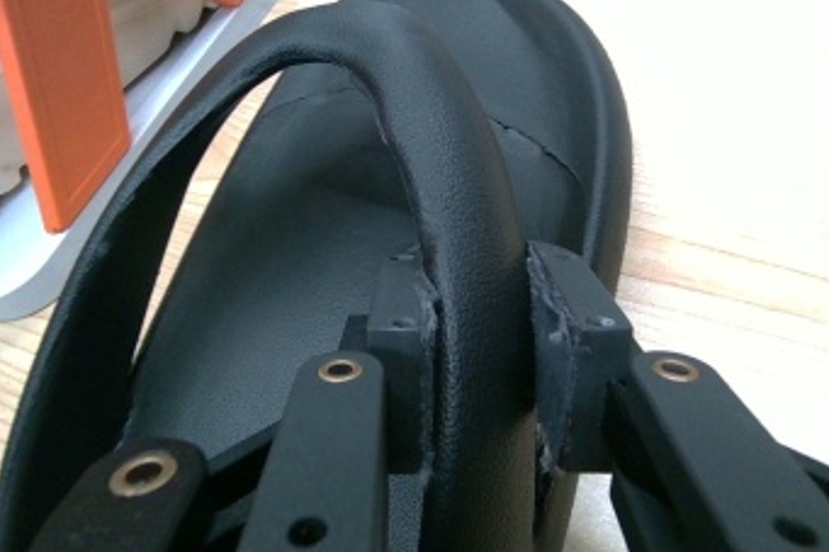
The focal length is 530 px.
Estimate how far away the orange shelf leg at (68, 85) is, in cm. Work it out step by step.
Real span ~ 3.0 cm
Endpoints: (12, 101), (117, 73)
Span in the image = sqrt((117 - 12)**2 + (101 - 73)**2) = 109 px
Distance = focal length * real span / span in the image = 530 * 3.0 / 109 = 14.6 cm
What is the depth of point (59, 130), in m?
0.154
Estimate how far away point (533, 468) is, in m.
0.084
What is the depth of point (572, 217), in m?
0.132
